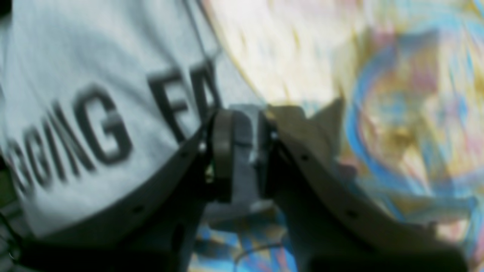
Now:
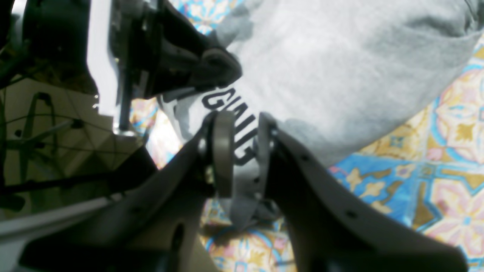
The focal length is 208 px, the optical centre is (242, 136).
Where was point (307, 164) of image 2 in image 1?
on the gripper
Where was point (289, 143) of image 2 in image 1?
on the gripper
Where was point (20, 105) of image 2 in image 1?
out of view
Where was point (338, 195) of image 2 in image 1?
on the gripper
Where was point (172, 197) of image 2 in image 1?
on the gripper
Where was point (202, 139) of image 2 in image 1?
on the gripper
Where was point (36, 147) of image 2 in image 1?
out of view
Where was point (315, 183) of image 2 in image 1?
on the gripper
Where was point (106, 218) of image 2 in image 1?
on the gripper
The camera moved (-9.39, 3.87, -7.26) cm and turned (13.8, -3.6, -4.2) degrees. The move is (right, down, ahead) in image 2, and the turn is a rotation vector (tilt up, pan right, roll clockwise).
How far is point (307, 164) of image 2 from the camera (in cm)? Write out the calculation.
In image 1: it moves with the camera, so can't triangulate
Depth: about 7.7 cm
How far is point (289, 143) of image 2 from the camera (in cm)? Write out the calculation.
In image 1: it moves with the camera, so can't triangulate
Depth: about 9.0 cm
